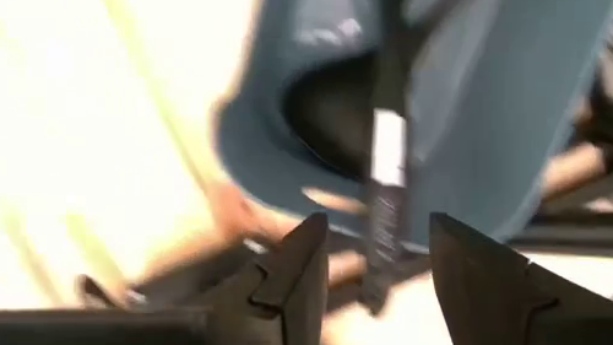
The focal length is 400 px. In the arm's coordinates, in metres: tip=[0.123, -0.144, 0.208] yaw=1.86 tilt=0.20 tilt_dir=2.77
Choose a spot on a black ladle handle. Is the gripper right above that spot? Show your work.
Black ladle handle: at (386, 179)
Going straight down, the gripper lands at: (328, 143)
Offset right in the image: about 0.024 m
Offset up in the image: about -0.008 m
Image right, in the arm's axes = (cos(yaw), sin(yaw)) = (cos(1.86), sin(1.86)) = (-0.285, 0.958)
Image up, in the arm's axes = (-sin(yaw), cos(yaw)) = (-0.958, -0.285)
Move = offset right * image right + offset up * image up = 0.024 * (-0.285, 0.958) + (-0.008) * (-0.958, -0.285) = (0.001, 0.025) m
Target = tip + move = (0.123, -0.144) + (0.001, 0.025) = (0.124, -0.119) m
Length of the move = sqrt(0.001^2 + 0.025^2) = 0.025 m
Lined up (within 0.02 m)? 0.025 >= 0.02, so no
